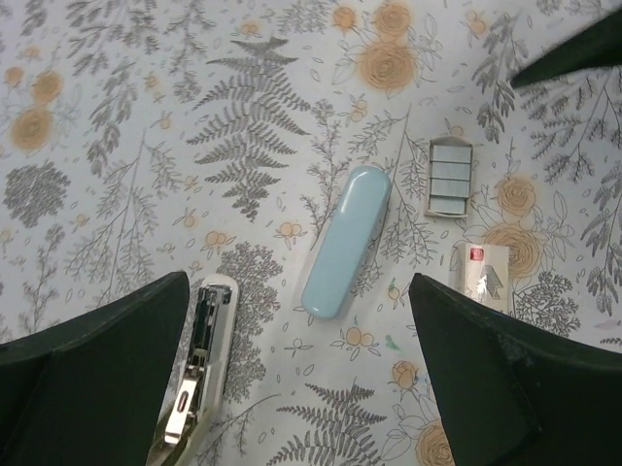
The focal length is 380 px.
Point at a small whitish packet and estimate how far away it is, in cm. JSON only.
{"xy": [482, 281], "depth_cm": 25.4}
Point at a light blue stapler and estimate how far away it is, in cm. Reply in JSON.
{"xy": [362, 206], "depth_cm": 24.2}
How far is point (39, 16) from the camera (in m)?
0.35
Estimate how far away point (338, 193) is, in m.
0.29
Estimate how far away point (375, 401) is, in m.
0.27
